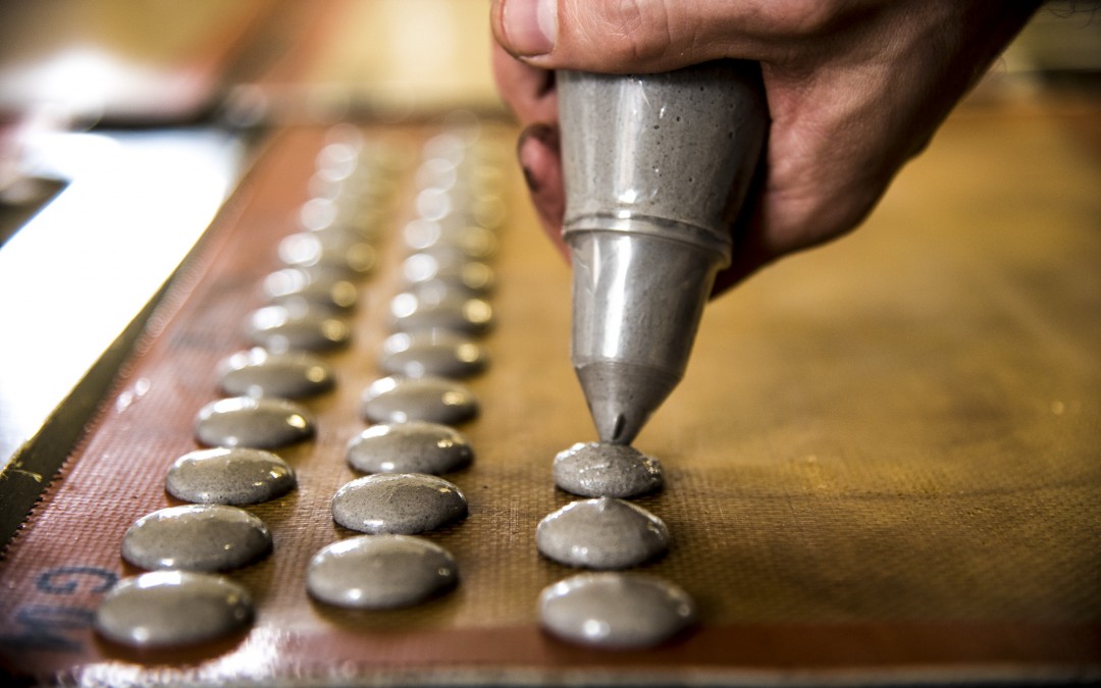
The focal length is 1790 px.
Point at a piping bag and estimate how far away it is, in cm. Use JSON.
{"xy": [648, 221], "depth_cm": 41.5}
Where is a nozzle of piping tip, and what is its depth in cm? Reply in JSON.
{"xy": [633, 321], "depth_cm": 41.2}
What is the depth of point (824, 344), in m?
0.58
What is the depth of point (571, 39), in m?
0.41
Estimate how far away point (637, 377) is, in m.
0.42
